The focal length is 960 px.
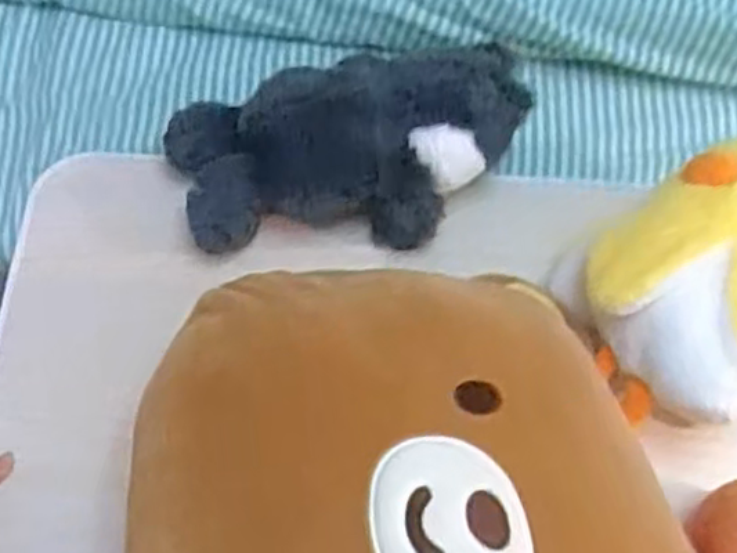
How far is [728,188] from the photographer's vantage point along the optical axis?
658 millimetres

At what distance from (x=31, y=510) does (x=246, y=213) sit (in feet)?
0.857

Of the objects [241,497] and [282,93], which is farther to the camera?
[282,93]

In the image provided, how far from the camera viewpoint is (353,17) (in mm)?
824

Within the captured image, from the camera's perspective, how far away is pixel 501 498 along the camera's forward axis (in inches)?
17.99

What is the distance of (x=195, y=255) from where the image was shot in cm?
76.1

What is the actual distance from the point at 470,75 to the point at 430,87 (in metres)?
0.035

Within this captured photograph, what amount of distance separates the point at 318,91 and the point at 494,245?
0.621 ft

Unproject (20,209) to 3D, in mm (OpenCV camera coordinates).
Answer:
(-286, -55, 783)

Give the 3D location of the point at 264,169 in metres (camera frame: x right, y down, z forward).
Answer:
(-0.077, -0.079, 0.706)

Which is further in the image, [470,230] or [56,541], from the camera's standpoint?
[470,230]

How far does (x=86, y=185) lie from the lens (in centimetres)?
78.0

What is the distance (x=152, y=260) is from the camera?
76.3 centimetres

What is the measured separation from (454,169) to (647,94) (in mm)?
221

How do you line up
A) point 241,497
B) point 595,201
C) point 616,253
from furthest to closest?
point 595,201
point 616,253
point 241,497

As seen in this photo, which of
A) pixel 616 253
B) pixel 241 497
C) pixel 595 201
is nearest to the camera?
pixel 241 497

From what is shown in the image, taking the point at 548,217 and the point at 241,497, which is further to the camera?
the point at 548,217

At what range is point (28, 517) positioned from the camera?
66.6cm

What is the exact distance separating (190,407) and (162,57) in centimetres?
44.5

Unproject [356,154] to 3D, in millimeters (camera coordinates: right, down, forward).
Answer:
(-9, -89, 692)

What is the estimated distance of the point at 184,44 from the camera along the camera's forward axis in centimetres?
86.3

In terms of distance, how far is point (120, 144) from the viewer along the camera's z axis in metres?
0.823

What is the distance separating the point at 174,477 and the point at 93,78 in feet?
1.469
